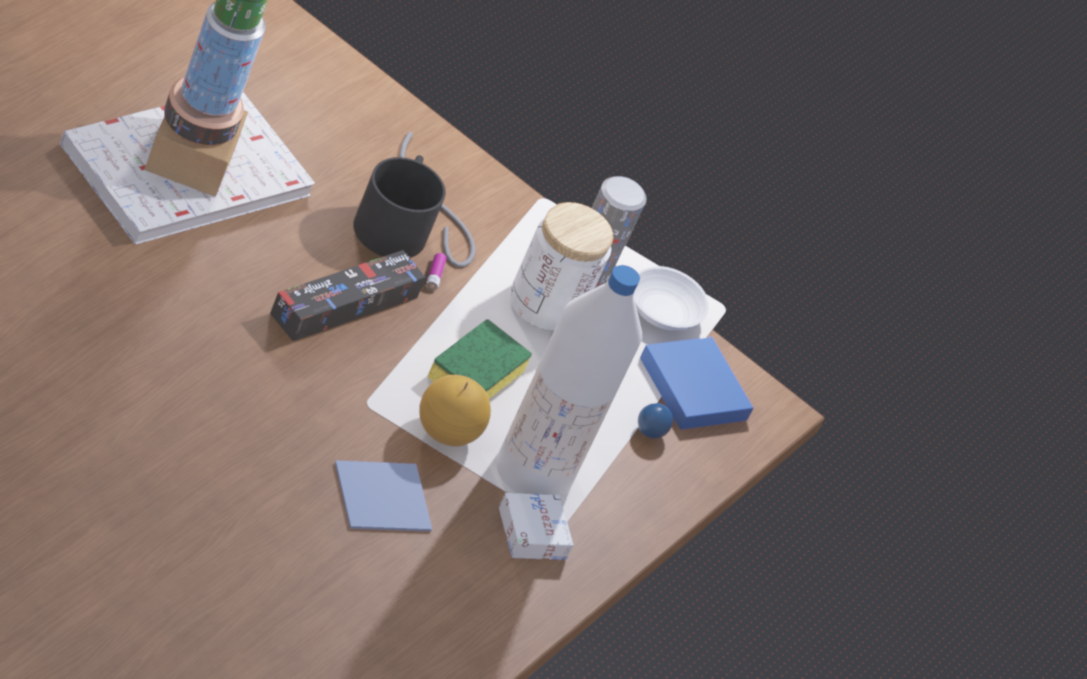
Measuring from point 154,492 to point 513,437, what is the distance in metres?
0.398

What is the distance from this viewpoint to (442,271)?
4212 millimetres

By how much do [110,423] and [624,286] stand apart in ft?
1.838

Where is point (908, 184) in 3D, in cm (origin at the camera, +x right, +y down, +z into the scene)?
(57.2, -24.3, 585.4)

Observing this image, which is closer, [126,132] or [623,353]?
[623,353]

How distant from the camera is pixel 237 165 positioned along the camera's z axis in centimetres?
421.2

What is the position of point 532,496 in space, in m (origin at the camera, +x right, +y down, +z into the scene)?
(-0.011, 0.168, 3.993)

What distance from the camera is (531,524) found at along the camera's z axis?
396.3 centimetres

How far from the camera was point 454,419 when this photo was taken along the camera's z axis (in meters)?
3.992

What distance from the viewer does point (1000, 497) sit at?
17.796 ft

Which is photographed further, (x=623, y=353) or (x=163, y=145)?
(x=163, y=145)

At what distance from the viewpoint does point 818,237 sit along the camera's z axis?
18.693 feet

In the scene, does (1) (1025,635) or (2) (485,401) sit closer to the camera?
(2) (485,401)

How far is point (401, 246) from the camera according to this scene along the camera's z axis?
4.204 meters

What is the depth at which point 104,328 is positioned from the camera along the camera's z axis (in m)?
4.002

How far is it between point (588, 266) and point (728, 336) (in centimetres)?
135.7

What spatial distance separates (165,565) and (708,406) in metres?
0.702
